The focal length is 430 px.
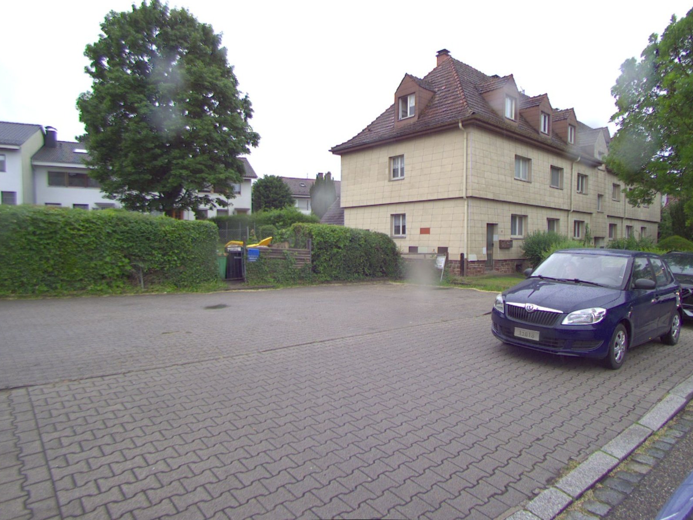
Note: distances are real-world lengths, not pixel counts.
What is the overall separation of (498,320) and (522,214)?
1622cm

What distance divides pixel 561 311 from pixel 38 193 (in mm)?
43838

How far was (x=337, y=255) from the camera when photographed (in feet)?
53.0

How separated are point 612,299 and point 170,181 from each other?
25593 mm

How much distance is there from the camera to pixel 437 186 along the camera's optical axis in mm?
18276

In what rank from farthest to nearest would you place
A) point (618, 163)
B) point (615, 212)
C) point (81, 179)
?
point (81, 179) > point (615, 212) > point (618, 163)

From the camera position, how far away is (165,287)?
1215cm

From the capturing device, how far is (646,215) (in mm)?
32559

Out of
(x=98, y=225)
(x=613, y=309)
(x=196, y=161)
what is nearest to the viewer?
(x=613, y=309)

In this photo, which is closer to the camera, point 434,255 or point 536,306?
point 536,306

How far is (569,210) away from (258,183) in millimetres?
37964

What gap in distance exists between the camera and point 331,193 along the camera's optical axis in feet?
123

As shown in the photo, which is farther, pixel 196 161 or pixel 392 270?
pixel 196 161

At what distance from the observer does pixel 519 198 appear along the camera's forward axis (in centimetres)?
1950

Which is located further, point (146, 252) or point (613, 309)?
point (146, 252)

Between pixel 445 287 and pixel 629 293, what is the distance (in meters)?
10.6

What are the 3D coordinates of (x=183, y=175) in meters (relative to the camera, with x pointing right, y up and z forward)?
(-9.65, 4.84, 25.90)

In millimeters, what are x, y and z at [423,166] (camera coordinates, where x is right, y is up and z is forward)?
(3413, 3982, 18836)

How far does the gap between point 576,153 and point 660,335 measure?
18893 millimetres

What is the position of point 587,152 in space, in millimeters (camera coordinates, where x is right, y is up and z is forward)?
(13612, 5812, 23635)

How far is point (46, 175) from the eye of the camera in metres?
37.8

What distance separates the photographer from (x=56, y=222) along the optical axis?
1067 centimetres

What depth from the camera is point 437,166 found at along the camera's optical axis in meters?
18.3
